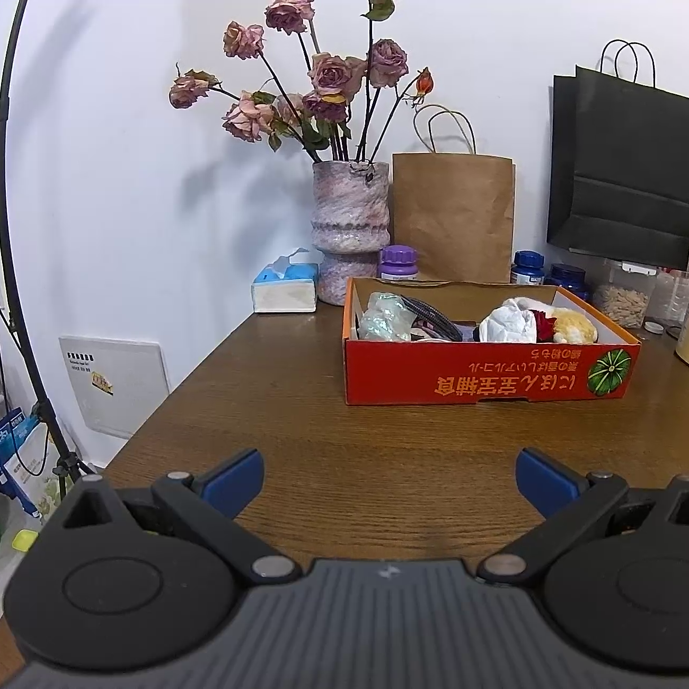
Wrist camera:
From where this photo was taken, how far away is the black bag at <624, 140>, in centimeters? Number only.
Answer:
49.5
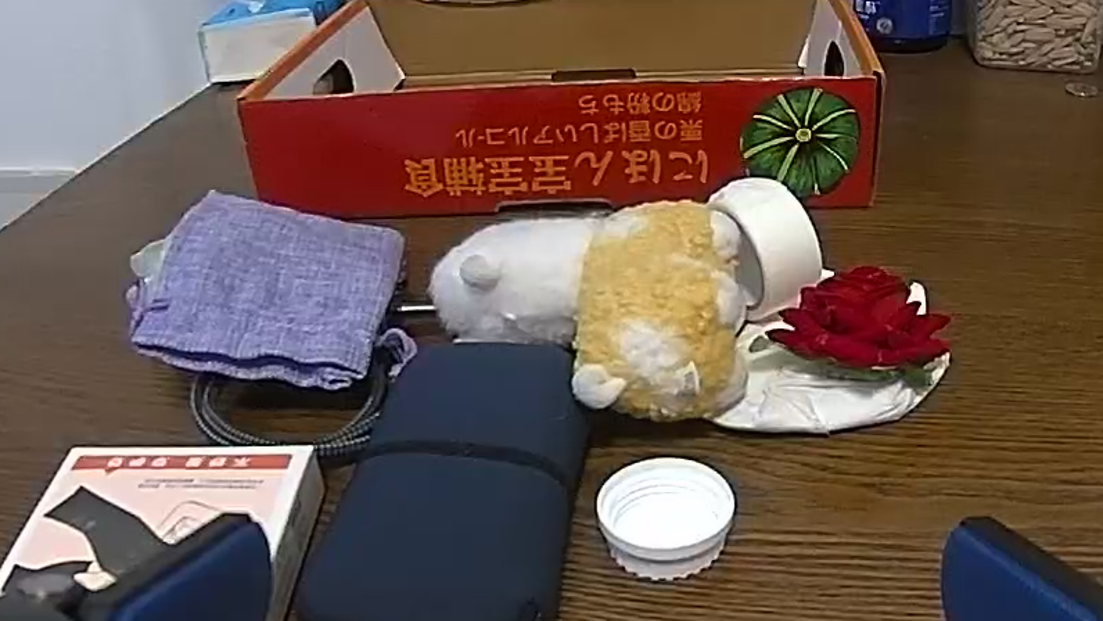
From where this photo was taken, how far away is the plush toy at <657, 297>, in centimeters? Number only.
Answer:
33.0
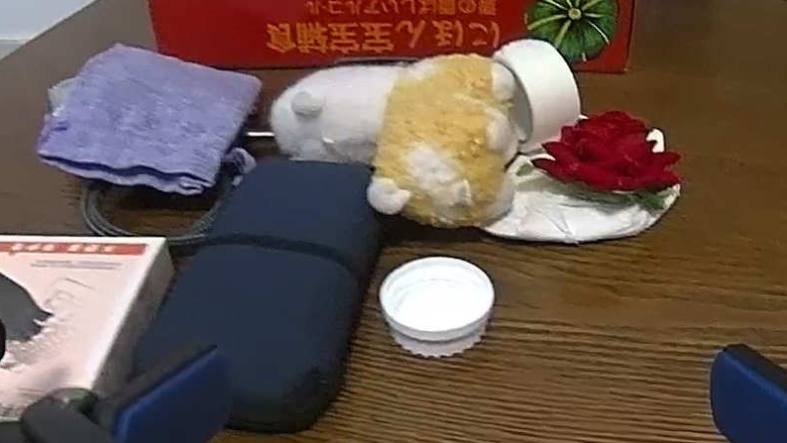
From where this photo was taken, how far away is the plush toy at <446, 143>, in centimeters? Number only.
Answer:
28.5
